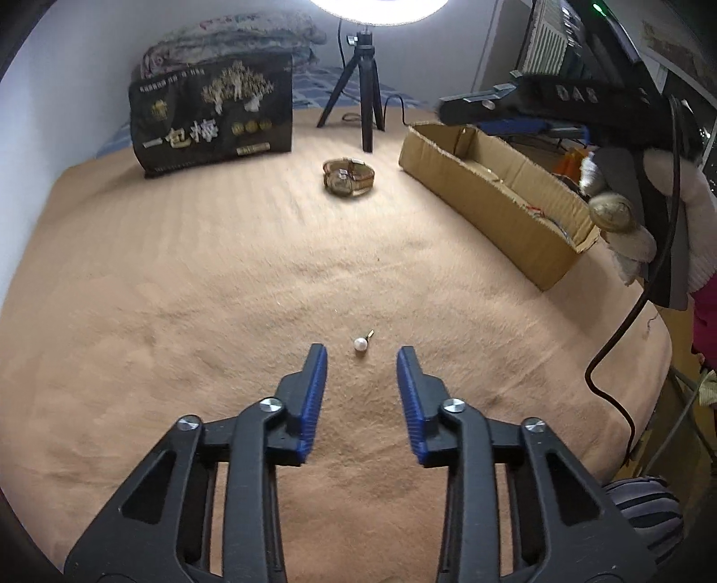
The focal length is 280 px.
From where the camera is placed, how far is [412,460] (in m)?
0.138

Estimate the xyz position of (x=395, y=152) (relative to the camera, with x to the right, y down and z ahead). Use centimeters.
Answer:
(5.6, -20.4, 39.7)

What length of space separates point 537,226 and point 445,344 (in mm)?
142

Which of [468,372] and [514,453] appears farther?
[468,372]

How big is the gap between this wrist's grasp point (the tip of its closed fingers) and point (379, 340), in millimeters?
58

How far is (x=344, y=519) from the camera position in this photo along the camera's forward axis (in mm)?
111

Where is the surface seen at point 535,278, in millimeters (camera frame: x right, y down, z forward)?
(180, -5, 241)

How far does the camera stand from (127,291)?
17.5cm

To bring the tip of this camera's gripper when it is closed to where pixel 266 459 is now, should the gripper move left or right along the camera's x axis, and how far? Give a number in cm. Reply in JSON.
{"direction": "left", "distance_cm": 2.3}

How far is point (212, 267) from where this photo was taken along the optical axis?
0.673 ft

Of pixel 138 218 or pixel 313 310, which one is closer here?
pixel 313 310

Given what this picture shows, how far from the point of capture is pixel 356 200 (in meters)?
0.289

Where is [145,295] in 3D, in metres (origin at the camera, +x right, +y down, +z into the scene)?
(-0.176, 0.010, 0.177)

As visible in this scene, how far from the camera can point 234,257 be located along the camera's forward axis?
0.709ft

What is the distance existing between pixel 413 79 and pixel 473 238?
1824 mm

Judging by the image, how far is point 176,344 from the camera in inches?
6.28

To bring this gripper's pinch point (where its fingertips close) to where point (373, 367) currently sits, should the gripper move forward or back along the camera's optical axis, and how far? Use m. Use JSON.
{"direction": "forward", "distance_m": 0.044}

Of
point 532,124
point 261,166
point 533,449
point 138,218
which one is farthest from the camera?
point 261,166

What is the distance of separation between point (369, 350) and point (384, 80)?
1.851 m

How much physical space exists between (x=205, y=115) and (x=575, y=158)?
1812mm

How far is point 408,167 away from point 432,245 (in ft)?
0.447

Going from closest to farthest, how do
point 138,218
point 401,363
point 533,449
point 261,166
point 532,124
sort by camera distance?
point 533,449 < point 401,363 < point 532,124 < point 138,218 < point 261,166

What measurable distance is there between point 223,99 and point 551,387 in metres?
0.476

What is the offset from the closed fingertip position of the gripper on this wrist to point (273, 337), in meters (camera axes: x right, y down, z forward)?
(-0.058, 0.002, 0.046)

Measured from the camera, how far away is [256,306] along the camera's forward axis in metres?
0.189

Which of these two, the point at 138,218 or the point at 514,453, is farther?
the point at 138,218

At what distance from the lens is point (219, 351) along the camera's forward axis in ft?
0.537
